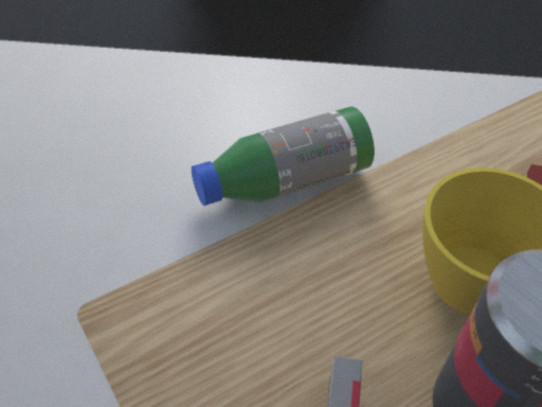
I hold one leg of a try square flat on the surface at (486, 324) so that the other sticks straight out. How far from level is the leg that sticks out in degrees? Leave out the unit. 0
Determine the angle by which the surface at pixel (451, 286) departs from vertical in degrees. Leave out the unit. 15
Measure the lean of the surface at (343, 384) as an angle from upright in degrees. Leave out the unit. 90
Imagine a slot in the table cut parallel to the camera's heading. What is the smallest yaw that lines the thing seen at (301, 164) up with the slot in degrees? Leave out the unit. 64
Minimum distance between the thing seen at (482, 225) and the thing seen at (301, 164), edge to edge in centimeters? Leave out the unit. 6.8
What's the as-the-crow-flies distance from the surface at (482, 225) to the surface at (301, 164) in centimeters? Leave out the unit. 13.3
